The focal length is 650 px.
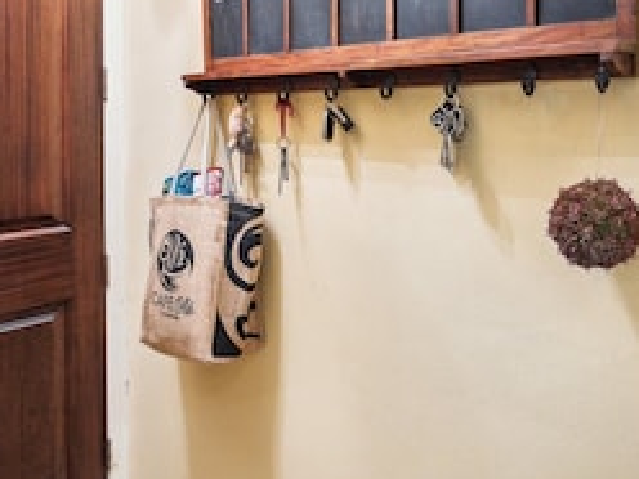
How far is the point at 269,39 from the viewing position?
1.48 metres

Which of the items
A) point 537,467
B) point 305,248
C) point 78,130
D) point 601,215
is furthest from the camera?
point 78,130

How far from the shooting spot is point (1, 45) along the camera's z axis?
1.78 m

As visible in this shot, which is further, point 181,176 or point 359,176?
point 181,176

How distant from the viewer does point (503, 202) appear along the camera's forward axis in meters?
1.17

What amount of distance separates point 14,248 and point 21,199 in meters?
0.14

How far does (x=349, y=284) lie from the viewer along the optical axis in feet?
4.81

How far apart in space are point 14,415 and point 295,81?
130cm

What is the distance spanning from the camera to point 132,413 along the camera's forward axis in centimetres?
220

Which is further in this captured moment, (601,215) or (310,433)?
(310,433)

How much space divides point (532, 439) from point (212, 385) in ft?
3.07

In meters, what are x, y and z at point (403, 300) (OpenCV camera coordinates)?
(0.18, 0.11, 1.37)

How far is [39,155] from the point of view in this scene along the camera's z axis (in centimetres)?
191

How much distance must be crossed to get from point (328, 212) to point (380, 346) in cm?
31

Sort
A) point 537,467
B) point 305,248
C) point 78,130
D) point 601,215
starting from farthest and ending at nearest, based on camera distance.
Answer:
point 78,130 > point 305,248 > point 537,467 > point 601,215

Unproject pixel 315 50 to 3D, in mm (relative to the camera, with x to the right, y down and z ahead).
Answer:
(-5, -418, 1364)

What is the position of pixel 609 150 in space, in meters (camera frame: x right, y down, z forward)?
(0.48, -0.15, 1.02)

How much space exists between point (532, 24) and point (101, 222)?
4.93 feet

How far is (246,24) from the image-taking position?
152 cm

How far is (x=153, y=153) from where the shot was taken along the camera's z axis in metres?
1.95

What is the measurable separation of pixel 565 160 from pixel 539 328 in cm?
30

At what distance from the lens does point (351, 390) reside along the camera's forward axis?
4.94 feet

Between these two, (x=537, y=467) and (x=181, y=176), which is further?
(x=181, y=176)
